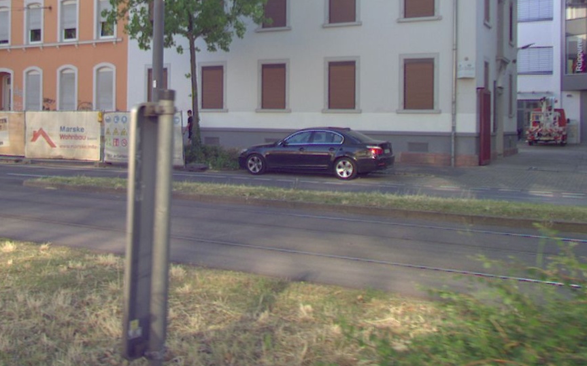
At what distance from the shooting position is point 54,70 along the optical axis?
31.4 meters

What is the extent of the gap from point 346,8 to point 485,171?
7.50 m

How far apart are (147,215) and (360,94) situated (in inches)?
604

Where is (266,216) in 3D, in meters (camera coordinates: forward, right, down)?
(12.00, -0.50, 0.56)

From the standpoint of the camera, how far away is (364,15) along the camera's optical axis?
83.2 ft

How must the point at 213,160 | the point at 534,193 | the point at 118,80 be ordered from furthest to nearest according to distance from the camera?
1. the point at 118,80
2. the point at 213,160
3. the point at 534,193

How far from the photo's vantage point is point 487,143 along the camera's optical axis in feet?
82.0

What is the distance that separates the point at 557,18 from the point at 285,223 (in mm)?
45273

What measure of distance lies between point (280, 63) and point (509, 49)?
1133cm

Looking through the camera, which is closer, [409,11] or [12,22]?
[409,11]

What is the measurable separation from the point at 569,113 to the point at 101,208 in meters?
45.0

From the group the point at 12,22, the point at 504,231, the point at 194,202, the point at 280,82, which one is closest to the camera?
the point at 504,231

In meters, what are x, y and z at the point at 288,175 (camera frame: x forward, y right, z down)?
(22.31, -0.23, -0.24)

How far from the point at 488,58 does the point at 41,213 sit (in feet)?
63.9

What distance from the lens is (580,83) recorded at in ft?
163

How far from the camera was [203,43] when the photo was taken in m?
28.0

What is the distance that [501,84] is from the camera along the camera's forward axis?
28.7 metres

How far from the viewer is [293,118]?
26735mm

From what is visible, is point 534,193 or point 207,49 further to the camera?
point 207,49

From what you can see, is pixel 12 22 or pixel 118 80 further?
pixel 12 22

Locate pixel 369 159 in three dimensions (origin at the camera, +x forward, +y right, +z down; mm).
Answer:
(19976, 2114, -688)

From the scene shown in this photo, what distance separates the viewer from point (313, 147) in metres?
20.3

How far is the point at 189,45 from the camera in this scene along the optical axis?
913 inches
